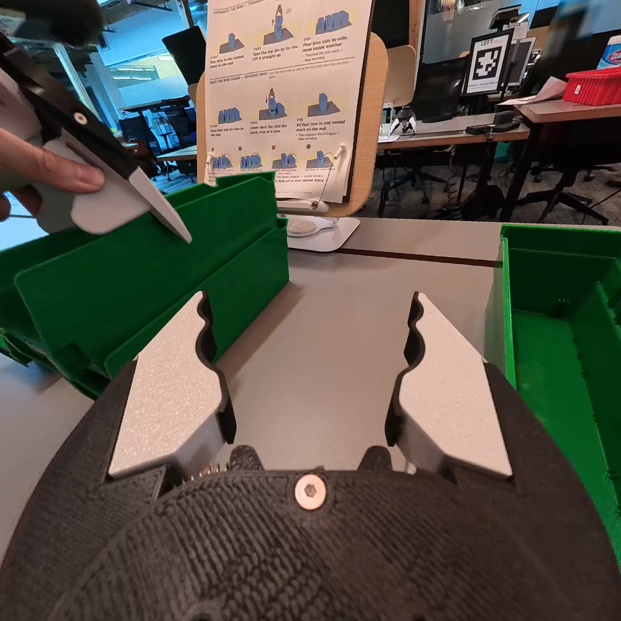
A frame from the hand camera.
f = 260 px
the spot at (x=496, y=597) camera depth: 3.8 centimetres
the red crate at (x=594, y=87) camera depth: 109.2 centimetres
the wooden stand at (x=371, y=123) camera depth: 36.5 centimetres
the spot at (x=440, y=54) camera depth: 407.6 centimetres
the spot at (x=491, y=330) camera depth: 24.7 centimetres
